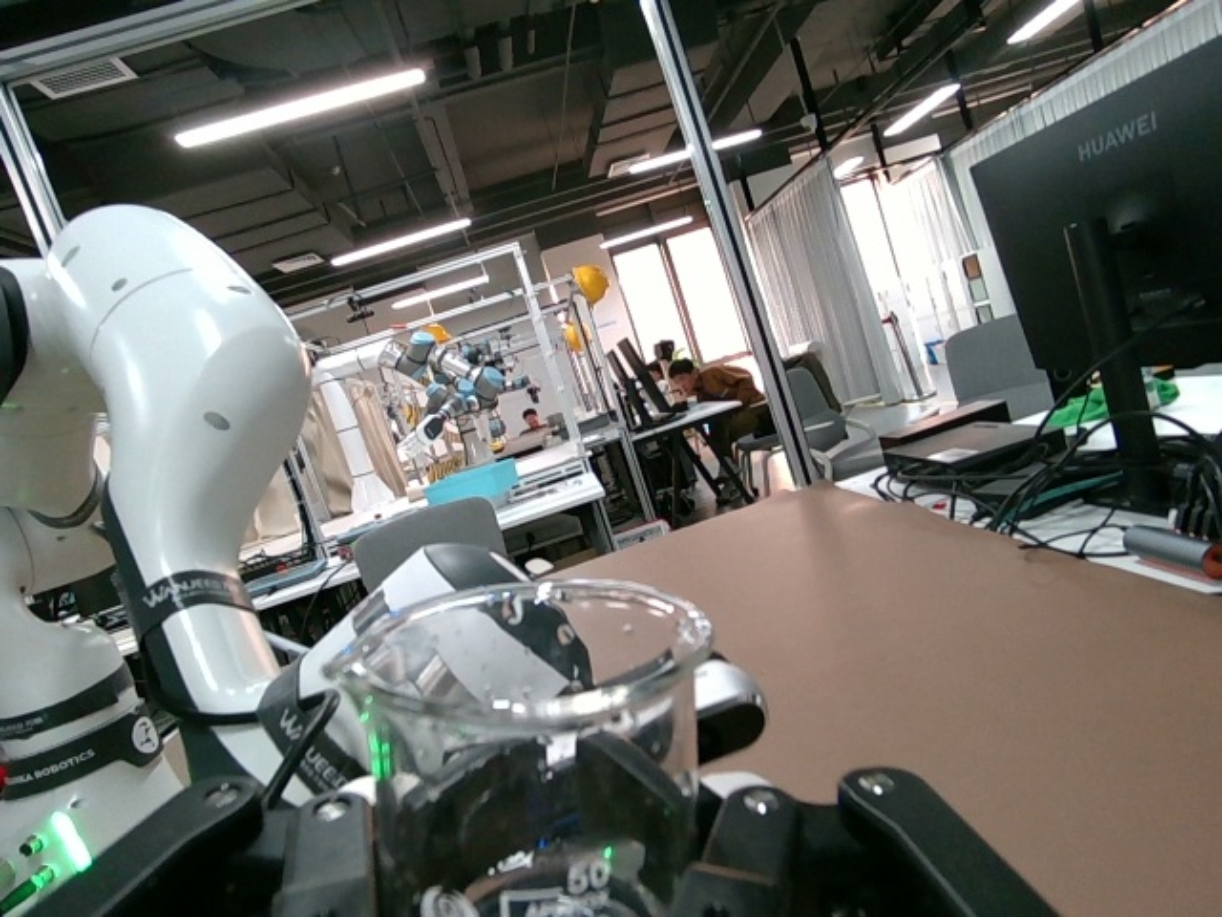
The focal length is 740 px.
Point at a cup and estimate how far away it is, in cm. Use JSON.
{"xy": [527, 707], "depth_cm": 9.7}
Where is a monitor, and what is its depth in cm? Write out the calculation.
Pixel: (1100, 201)
Endpoints: (1094, 101), (1182, 366)
Size in pixels = √((1182 - 1094)² + (366 - 101)²) = 279 px
True size ≈ 31.5 cm
Distance = focal length × true size / size in pixels = 740 × 31.5 / 279 = 83.5 cm
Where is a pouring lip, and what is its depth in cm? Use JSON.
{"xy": [569, 711], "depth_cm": 9.6}
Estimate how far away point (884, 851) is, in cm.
9.5
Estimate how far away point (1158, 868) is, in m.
0.366
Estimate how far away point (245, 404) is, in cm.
38.2
